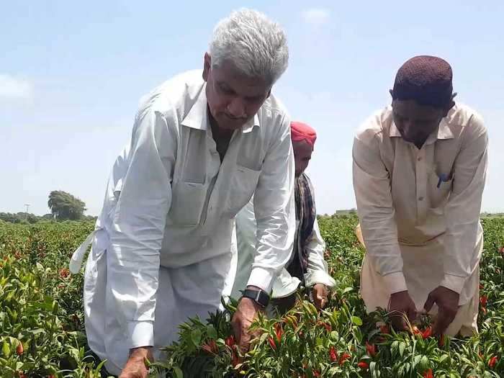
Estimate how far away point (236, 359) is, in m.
2.326
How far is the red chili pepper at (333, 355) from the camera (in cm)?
228.1
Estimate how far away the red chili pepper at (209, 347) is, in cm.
236.7
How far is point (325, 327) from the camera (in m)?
2.484
